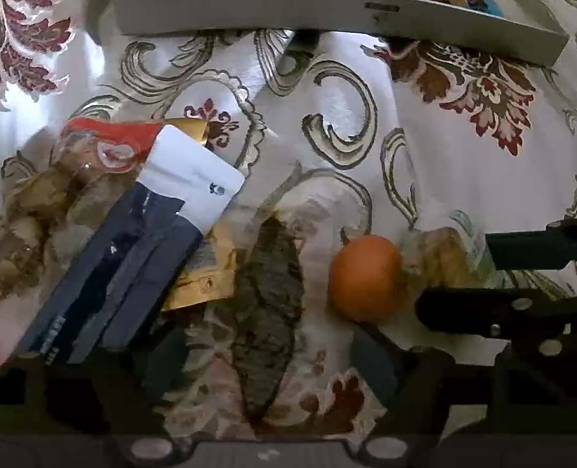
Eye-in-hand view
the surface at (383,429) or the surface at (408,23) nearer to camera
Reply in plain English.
In the depth comparison of the surface at (383,429) and the surface at (408,23), the closer one is the surface at (383,429).
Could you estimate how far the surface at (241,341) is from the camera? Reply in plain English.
The depth of the surface at (241,341) is 14.0 cm.
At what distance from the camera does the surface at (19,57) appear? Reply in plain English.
The surface at (19,57) appears at a camera distance of 17.8 cm.
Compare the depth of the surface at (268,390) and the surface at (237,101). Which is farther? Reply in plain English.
As for the surface at (268,390) and the surface at (237,101), the farther away is the surface at (237,101).
